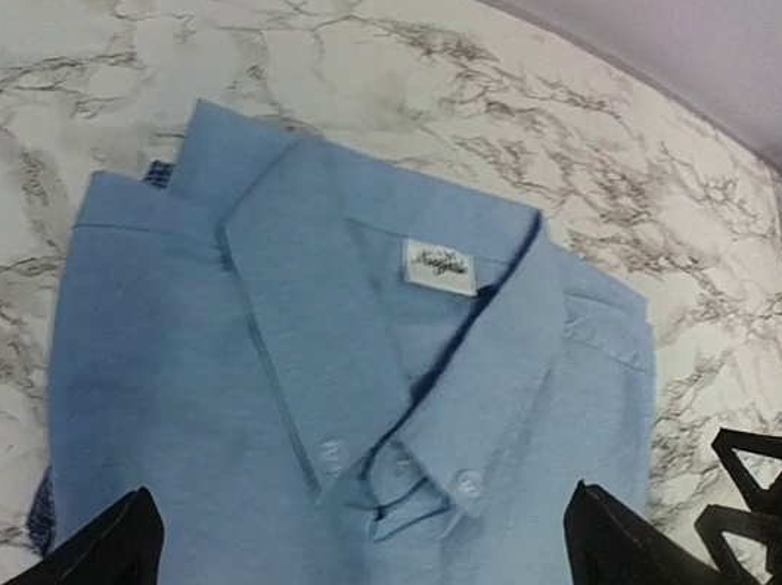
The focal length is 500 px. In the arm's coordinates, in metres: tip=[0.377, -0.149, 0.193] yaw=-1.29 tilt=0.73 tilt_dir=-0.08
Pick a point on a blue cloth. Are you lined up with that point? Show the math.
Blue cloth: at (351, 436)
Spot straight below the gripper: (304, 474)
Error right in the image: about 0.018 m
Error up in the image: about 0.011 m
Image right, in the arm's axes = (cos(yaw), sin(yaw)) = (cos(-1.29), sin(-1.29)) = (0.277, -0.961)
Image up, in the arm's axes = (-sin(yaw), cos(yaw)) = (0.961, 0.277)
Move = error right * image right + error up * image up = 0.018 * (0.277, -0.961) + 0.011 * (0.961, 0.277) = (0.016, -0.014) m
New position = tip + move = (0.377, -0.149) + (0.016, -0.014) = (0.393, -0.163) m
Length of the move = sqrt(0.016^2 + (-0.014)^2) = 0.021 m
Lined up (within 0.02 m)? 0.021 >= 0.02, so no
